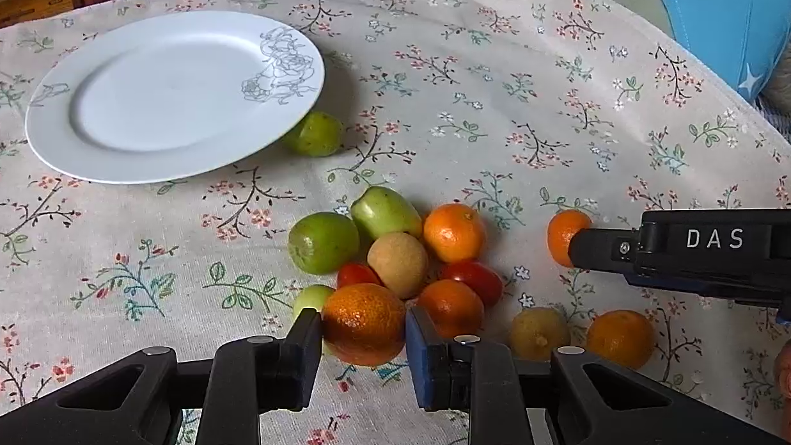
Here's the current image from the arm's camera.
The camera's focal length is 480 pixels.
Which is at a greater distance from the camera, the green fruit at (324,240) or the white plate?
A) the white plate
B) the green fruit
A
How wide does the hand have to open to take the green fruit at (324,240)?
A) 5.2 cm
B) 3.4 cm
B
